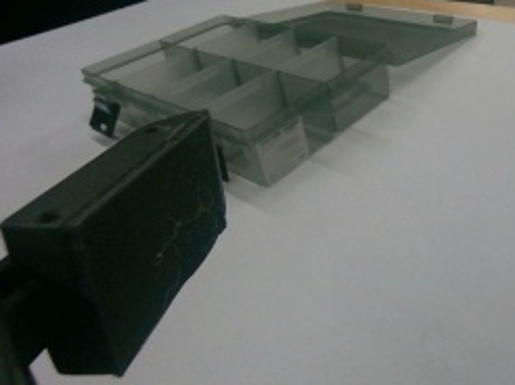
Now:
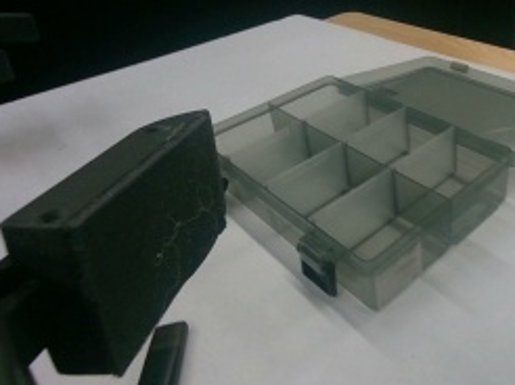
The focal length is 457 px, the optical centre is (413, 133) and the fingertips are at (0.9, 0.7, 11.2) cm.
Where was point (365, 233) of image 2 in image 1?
[253, 121]
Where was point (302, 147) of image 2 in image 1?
[196, 73]
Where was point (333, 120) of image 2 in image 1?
[225, 46]
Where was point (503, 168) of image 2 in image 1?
[380, 63]
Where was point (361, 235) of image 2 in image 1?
[249, 122]
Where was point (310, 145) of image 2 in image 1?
[202, 66]
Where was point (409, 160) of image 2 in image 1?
[293, 63]
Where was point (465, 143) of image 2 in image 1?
[350, 52]
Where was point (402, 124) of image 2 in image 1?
[293, 44]
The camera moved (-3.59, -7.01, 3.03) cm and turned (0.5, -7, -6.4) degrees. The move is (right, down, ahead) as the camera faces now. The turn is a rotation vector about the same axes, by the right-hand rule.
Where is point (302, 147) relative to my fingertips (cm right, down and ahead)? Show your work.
In image 1: (196, 73)
Lens distortion: small
Without the rotation = (196, 73) rotated by (-0.5, 7, 6.4) degrees = (268, 60)
Shift in y = 60 − 147 = -87 px
Pixels from centre = 60 − 133 = -73 px
Depth = (focal length × move down − pixels from centre × move ahead) / shift = (457 × (-7.01) − (-73) × 3.03) / (-87) = (-3203.57 − (-221.19)) / (-87) = -2982.38 / (-87) = 34.3 cm
Right of the camera = (x − centre x) × depth / focal length = (302 − 413) × 34.3 / 457 = -8.3 cm
Down from the camera = (y − centre y) × depth / focal length = (147 − 133) × 34.3 / 457 = 1.1 cm
Offset = (right, down, depth) − fingertips = (-8.3, 1.1, 34.3) − (0.9, 0.7, 11.2) = (-9.2, 0.4, 23.1) cm
Between the fingers? no
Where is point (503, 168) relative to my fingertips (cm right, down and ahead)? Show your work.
In image 1: (380, 63)
Lens distortion: small
Without the rotation = (380, 63) rotated by (-0.5, 7, 6.4) degrees = (444, 67)
Shift in y = 67 − 168 = -101 px
Pixels from centre = 67 − 133 = -66 px
Depth = (focal length × move down − pixels from centre × move ahead) / shift = (457 × (-7.01) − (-66) × 3.03) / (-101) = (-3203.57 − (-199.98)) / (-101) = -3003.59 / (-101) = 29.7 cm
Right of the camera = (x − centre x) × depth / focal length = (503 − 413) × 29.7 / 457 = 5.8 cm
Down from the camera = (y − centre y) × depth / focal length = (168 − 133) × 29.7 / 457 = 2.3 cm
Offset = (right, down, depth) − fingertips = (5.8, 2.3, 29.7) − (0.9, 0.7, 11.2) = (4.9, 1.6, 18.5) cm
Between the fingers? no
